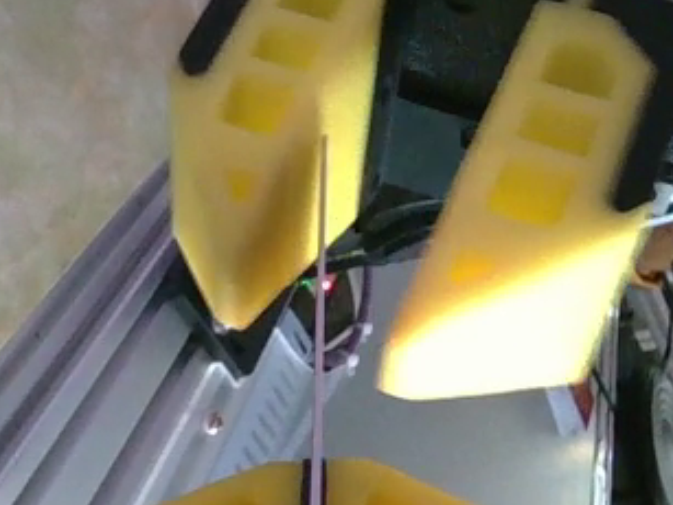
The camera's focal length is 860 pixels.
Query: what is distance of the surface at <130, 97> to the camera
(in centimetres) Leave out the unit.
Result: 42.8
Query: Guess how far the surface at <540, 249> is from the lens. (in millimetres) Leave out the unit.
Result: 116
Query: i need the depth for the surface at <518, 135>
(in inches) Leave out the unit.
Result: 4.9
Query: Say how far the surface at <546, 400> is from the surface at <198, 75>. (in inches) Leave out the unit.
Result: 29.2
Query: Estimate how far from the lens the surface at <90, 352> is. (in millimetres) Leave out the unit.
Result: 372
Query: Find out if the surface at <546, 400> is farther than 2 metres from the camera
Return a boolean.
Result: false
